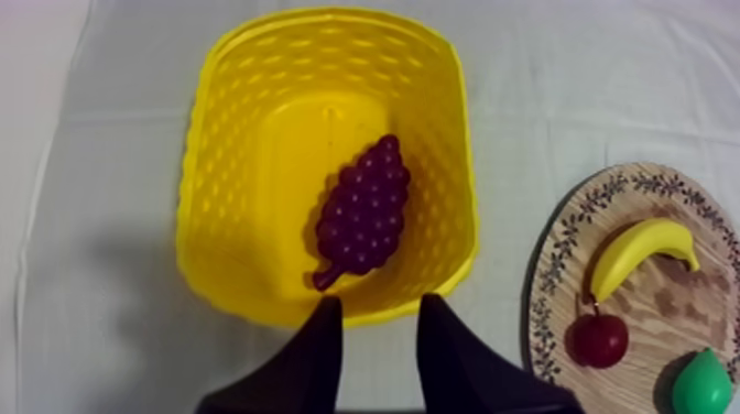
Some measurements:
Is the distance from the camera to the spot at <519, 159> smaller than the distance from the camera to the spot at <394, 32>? No.
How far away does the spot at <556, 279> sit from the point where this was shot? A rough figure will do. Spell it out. Thirty-six centimetres.
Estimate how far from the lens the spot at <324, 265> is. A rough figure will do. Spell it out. Thirty-six centimetres.
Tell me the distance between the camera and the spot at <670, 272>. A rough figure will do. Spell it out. Thirty-seven centimetres.
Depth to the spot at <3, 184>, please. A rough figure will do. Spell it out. Thirty-six centimetres.
